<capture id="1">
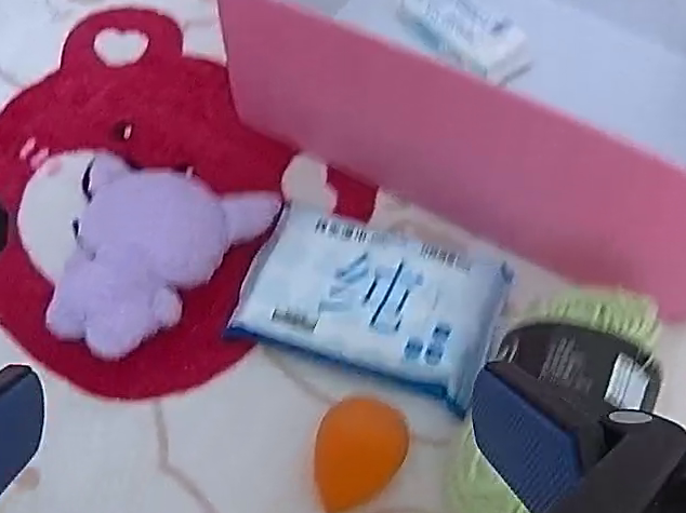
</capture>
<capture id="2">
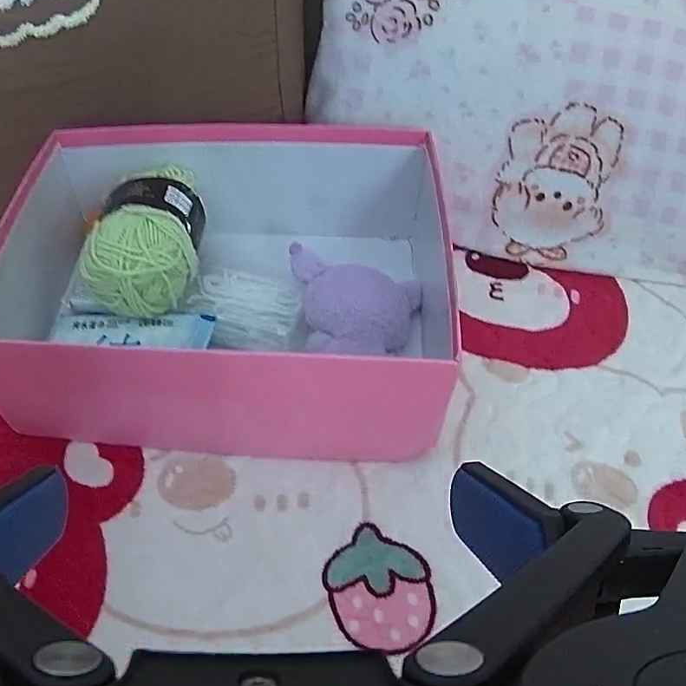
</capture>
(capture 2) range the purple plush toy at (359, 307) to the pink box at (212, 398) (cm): 12.5
